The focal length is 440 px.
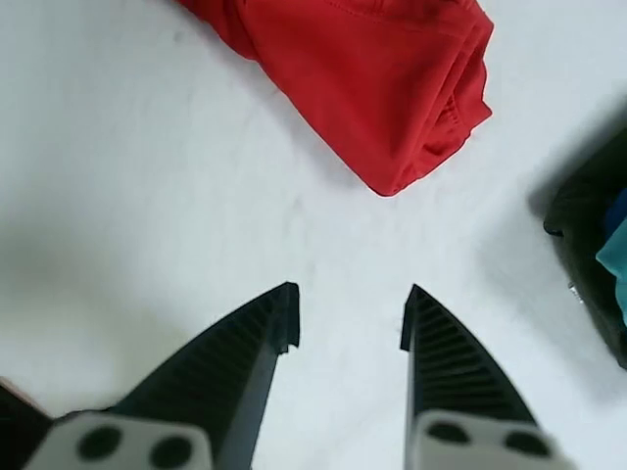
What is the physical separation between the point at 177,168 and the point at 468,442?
216 millimetres

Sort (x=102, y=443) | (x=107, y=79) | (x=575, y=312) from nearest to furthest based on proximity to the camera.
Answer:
1. (x=102, y=443)
2. (x=107, y=79)
3. (x=575, y=312)

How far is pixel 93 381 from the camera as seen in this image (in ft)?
0.852

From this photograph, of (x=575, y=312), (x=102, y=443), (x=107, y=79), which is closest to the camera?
(x=102, y=443)

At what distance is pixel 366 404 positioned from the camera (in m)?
0.285

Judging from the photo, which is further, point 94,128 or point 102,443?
point 94,128

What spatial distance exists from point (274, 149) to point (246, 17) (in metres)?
0.068

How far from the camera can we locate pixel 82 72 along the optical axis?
234 mm

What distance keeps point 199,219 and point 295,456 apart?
0.163 m

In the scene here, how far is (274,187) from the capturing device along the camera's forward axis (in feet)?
0.839

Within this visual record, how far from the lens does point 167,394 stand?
0.088 m

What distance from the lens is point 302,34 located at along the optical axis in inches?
8.86

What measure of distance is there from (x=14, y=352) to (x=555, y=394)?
34.1 centimetres

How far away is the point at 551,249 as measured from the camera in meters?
0.284

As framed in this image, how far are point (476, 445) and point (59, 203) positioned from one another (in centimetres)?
24.6

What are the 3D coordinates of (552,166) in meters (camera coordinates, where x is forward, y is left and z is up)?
(0.275, -0.141, 0.043)

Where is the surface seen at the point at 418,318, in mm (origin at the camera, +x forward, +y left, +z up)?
(114, -24, -21)

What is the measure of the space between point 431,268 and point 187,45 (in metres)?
0.190

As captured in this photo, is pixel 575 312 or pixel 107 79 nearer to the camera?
pixel 107 79

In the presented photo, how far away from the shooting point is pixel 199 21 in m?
0.237

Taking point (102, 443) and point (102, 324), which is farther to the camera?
point (102, 324)

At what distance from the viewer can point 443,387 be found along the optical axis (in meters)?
0.089

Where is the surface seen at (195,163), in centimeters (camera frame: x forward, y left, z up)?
(24.8, 7.3, 4.1)
